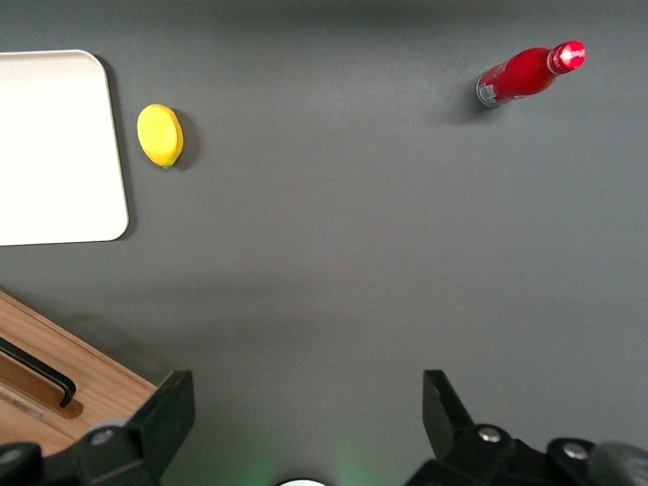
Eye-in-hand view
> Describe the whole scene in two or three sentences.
A gray surface holds a white tray-like item, a yellow lemon and a red bottle lying on its side. A wooden object with a black handle is at the lower left. Two black gripper fingers reach in from the bottom edge.
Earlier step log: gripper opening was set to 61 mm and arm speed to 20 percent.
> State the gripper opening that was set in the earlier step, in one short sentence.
The gripper opening was set to 61 mm.
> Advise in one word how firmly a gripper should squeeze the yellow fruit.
Gently
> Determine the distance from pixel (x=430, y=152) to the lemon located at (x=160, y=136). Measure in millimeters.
~384 millimetres
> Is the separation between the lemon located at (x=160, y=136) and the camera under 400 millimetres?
no
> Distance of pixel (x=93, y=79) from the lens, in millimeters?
544 millimetres, roughly.
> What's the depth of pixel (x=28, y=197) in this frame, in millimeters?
Depth: 574 millimetres.
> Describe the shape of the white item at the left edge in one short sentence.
It looks like a flat rectangle with rounded corners.
